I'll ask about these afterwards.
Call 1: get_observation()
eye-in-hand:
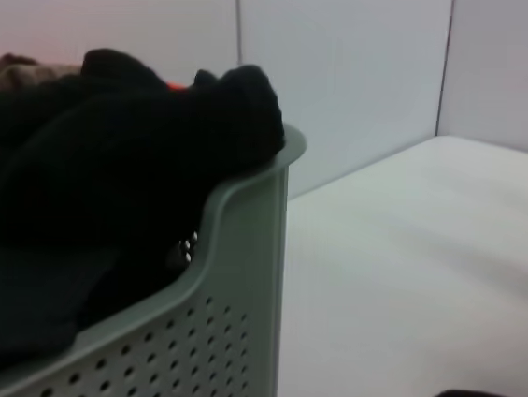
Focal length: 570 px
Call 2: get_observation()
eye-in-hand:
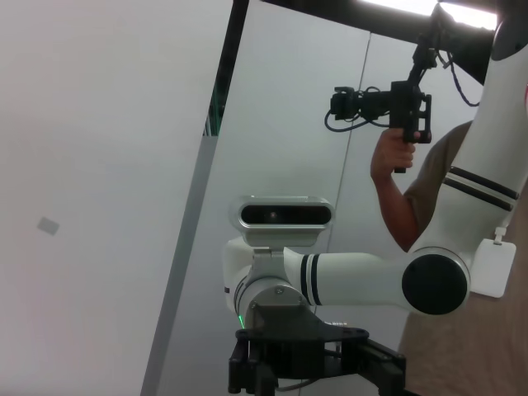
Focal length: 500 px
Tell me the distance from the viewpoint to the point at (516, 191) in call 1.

65.3 centimetres

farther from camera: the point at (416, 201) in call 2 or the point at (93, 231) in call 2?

the point at (416, 201) in call 2

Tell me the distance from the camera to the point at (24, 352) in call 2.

76.5 centimetres

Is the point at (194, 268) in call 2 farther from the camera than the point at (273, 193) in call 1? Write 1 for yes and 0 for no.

1

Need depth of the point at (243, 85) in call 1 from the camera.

19.7 centimetres

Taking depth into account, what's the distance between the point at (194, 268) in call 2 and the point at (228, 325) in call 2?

18.8 centimetres

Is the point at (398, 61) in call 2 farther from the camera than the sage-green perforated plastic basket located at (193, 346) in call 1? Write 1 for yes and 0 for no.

1

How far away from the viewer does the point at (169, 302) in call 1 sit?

20.9 centimetres

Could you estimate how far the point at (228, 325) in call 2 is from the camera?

143.7 centimetres

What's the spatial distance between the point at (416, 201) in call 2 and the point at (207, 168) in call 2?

63.9 centimetres

